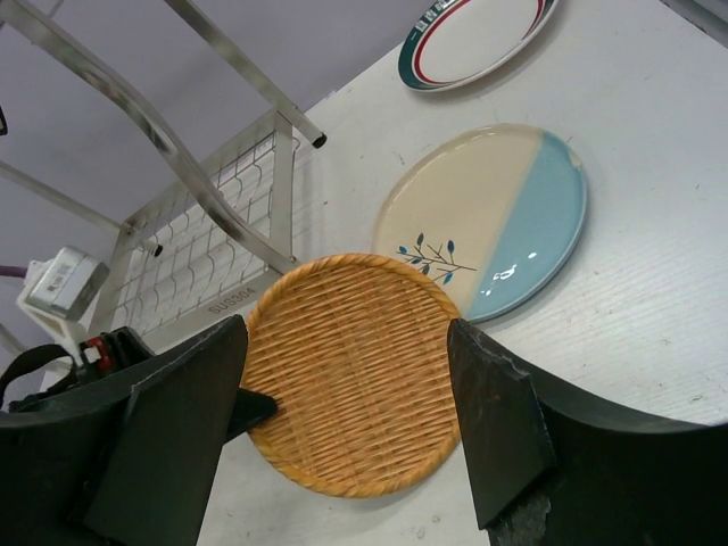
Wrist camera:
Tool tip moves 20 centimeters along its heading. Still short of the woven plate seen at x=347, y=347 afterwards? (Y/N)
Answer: N
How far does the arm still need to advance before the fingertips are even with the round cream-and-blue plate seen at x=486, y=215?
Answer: About 8.3 inches.
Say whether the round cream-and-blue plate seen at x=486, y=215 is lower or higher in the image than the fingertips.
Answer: The round cream-and-blue plate seen at x=486, y=215 is higher in the image.
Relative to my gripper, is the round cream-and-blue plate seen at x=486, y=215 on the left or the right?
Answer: Right, as far as I can tell.
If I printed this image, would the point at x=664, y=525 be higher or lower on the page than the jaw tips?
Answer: In the image, the point at x=664, y=525 appears lower than the jaw tips.
